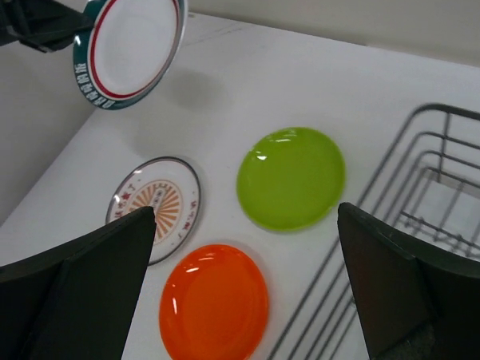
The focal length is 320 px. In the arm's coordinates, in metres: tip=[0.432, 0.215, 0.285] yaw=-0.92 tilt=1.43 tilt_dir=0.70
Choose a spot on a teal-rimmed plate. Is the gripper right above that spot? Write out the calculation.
Teal-rimmed plate: at (123, 57)
Spot straight below the gripper: (332, 297)
Gap right in the image ≈ -0.203 m
Gap up in the image ≈ 0.280 m
Image right, in the arm's axes = (cos(yaw), sin(yaw)) = (cos(-0.92), sin(-0.92)) = (0.606, -0.796)
Image up, in the arm's axes = (-sin(yaw), cos(yaw)) = (0.796, 0.606)
Move = gap right × image right + gap up × image up = -0.203 × (0.606, -0.796) + 0.280 × (0.796, 0.606) = (0.100, 0.331) m
Target = tip + move = (0.432, 0.215) + (0.100, 0.331) = (0.532, 0.546) m
Length of the move = √(0.100² + 0.331²) = 0.346 m
Lined up (within 0.02 m)? 0.346 ≥ 0.02, so no
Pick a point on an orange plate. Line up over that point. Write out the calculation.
Orange plate: at (213, 304)
Spot straight below the gripper: (332, 297)
Gap right in the image ≈ -0.148 m
Gap up in the image ≈ 0.001 m
Image right, in the arm's axes = (cos(yaw), sin(yaw)) = (cos(-0.92), sin(-0.92)) = (0.606, -0.796)
Image up, in the arm's axes = (-sin(yaw), cos(yaw)) = (0.796, 0.606)
Move = gap right × image right + gap up × image up = -0.148 × (0.606, -0.796) + 0.001 × (0.796, 0.606) = (-0.089, 0.118) m
Target = tip + move = (0.432, 0.215) + (-0.089, 0.118) = (0.343, 0.333) m
Length of the move = √((-0.089)² + 0.118²) = 0.148 m
Lined up already (within 0.02 m)? 0.148 ≥ 0.02, so no
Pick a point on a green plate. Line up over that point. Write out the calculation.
Green plate: at (291, 176)
Spot straight below the gripper: (332, 297)
Gap right in the image ≈ -0.032 m
Gap up in the image ≈ 0.158 m
Image right, in the arm's axes = (cos(yaw), sin(yaw)) = (cos(-0.92), sin(-0.92)) = (0.606, -0.796)
Image up, in the arm's axes = (-sin(yaw), cos(yaw)) = (0.796, 0.606)
Move = gap right × image right + gap up × image up = -0.032 × (0.606, -0.796) + 0.158 × (0.796, 0.606) = (0.106, 0.121) m
Target = tip + move = (0.432, 0.215) + (0.106, 0.121) = (0.538, 0.336) m
Length of the move = √(0.106² + 0.121²) = 0.161 m
Lined up already (within 0.02 m)? 0.161 ≥ 0.02, so no
